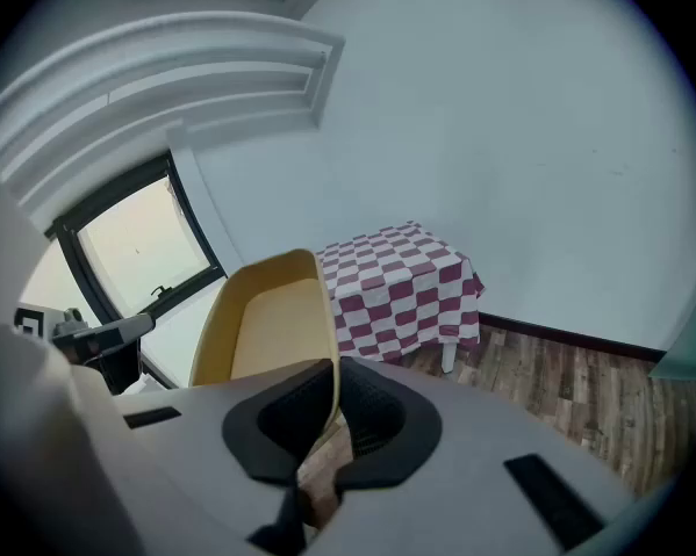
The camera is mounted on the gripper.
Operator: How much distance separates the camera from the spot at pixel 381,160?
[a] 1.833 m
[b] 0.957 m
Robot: b
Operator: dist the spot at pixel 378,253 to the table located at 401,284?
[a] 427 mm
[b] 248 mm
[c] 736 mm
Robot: b
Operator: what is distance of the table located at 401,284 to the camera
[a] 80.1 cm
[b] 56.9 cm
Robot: b
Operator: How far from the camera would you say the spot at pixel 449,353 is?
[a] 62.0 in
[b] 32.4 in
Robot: b
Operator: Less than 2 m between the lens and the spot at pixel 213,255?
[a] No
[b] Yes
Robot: b
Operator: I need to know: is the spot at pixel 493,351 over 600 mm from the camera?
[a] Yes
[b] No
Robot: a
